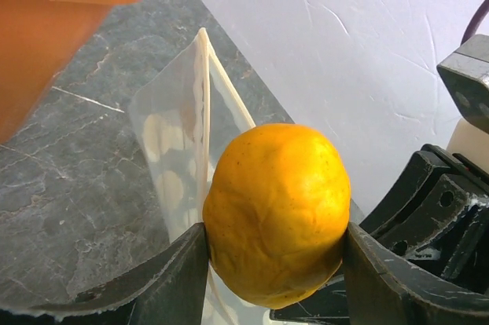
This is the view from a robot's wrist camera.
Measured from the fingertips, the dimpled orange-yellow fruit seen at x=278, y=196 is 41 millimeters away.
